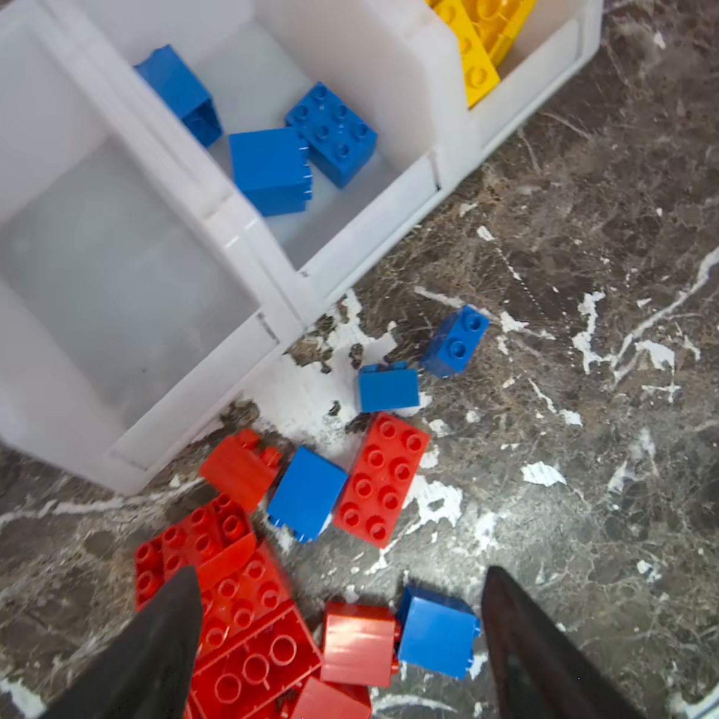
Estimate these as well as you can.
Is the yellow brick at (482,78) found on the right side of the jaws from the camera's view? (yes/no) Yes.
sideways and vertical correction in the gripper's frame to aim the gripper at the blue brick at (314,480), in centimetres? The sideways and vertical offset from the gripper's axis to the blue brick at (314,480) is 1.4 centimetres left and 6.8 centimetres down.
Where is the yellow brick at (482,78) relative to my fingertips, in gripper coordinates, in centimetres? The TCP reaches the yellow brick at (482,78) after a tool-frame translation of 7.6 centimetres right, 11.6 centimetres up and 19.3 centimetres forward.
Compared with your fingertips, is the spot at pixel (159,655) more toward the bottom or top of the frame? The spot at pixel (159,655) is nearer the bottom of the frame than the fingertips.
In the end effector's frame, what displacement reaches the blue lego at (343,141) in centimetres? Approximately 0.2 centimetres right, 8.8 centimetres up and 20.2 centimetres forward.
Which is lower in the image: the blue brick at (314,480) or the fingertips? The fingertips are lower in the image.
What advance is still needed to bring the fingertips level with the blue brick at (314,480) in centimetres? Looks like 10.7 centimetres.
